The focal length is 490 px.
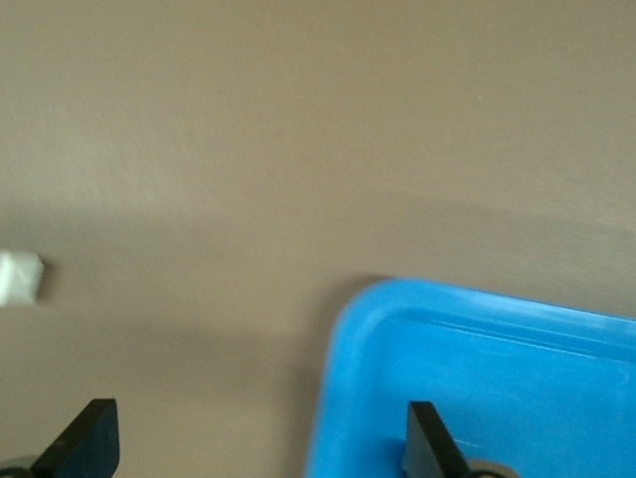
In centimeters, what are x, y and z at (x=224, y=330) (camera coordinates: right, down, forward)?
(-5.2, 5.1, 27.0)

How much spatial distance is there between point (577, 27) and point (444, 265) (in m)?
0.141

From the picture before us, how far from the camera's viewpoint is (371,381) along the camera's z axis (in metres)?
0.262

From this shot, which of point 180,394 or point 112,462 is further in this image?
point 180,394

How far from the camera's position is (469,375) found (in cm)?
26.1

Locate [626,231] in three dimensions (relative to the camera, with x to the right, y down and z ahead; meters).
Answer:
(0.158, -0.004, 0.259)

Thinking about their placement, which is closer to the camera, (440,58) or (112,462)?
(112,462)

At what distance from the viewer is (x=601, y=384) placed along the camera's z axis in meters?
0.258

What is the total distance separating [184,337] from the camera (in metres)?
0.271

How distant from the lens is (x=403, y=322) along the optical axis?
263 millimetres

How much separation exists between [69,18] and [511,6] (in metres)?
0.246

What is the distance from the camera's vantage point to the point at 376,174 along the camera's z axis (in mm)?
266

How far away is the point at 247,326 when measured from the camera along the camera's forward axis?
10.60 inches

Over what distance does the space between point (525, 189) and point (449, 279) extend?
0.061 metres

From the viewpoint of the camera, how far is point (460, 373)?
26.1 centimetres

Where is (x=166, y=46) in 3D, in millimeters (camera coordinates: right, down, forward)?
(-86, -109, 272)

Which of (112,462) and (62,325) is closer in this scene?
(112,462)

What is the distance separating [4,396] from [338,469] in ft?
0.654

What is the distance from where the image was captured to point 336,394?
233mm

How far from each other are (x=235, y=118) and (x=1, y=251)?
158 millimetres

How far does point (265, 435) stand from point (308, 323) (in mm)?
67
